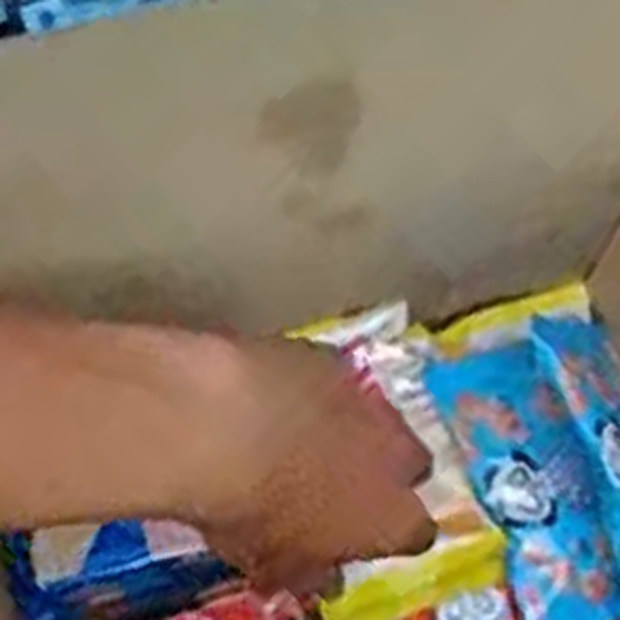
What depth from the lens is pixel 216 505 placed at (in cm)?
37.9

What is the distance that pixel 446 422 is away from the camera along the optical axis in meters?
0.698

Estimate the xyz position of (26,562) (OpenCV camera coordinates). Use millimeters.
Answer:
(-128, 114, 634)

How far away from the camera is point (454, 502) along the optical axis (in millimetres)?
685

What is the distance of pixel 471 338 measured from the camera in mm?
738

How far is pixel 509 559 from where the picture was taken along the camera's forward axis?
682 mm

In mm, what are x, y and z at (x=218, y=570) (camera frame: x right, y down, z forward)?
(-43, 121, 654)

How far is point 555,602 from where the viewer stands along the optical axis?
2.224ft

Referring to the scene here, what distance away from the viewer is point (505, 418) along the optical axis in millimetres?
708

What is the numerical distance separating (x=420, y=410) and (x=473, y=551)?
0.073 meters

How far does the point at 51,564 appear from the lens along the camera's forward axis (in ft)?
2.089

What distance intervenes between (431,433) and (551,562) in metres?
0.085

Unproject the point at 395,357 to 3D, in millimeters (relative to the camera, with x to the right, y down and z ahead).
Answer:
(43, 24, 699)

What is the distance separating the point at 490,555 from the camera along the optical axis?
682 mm
